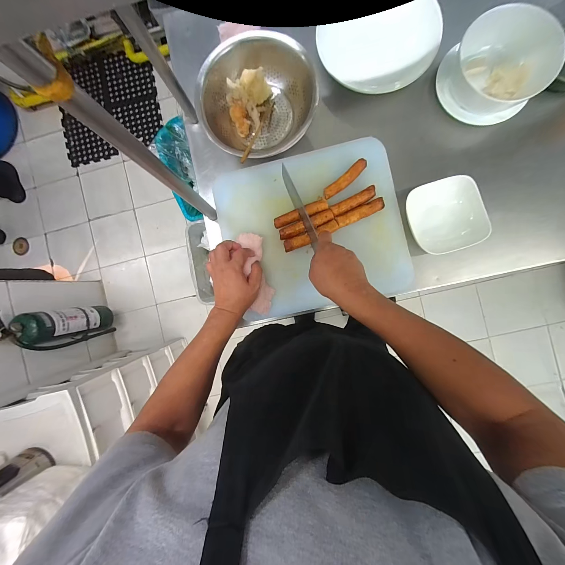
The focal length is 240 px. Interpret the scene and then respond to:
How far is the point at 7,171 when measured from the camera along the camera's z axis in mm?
1479

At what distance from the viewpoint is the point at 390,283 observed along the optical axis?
531mm

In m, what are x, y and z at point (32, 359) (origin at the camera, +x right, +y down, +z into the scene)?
(-1.023, 0.313, 0.999)

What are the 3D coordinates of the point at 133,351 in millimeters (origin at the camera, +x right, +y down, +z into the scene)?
(-879, 406, 1437)

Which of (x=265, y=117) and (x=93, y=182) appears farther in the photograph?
(x=93, y=182)

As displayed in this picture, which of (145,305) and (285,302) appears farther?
(145,305)

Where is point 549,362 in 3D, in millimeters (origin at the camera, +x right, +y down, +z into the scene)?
(1450, 432, 1325)

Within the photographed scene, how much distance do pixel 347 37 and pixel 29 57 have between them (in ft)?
2.451

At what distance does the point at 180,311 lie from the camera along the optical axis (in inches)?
58.59

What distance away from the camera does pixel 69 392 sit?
0.726 meters

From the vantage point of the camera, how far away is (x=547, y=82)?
0.474 m

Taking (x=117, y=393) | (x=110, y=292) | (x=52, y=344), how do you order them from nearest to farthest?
(x=117, y=393)
(x=52, y=344)
(x=110, y=292)

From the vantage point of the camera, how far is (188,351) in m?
0.428

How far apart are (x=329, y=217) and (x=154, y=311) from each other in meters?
1.305

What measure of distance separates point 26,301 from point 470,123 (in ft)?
5.456

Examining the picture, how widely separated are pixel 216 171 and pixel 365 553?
0.662 metres

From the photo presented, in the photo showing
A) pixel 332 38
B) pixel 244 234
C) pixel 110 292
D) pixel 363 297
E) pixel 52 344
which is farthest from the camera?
pixel 110 292

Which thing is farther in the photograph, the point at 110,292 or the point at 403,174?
the point at 110,292

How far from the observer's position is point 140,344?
4.727 feet

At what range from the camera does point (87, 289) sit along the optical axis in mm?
1358

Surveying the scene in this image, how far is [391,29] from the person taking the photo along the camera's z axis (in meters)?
0.592

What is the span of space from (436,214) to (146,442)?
658 mm

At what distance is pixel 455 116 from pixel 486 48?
0.120 meters
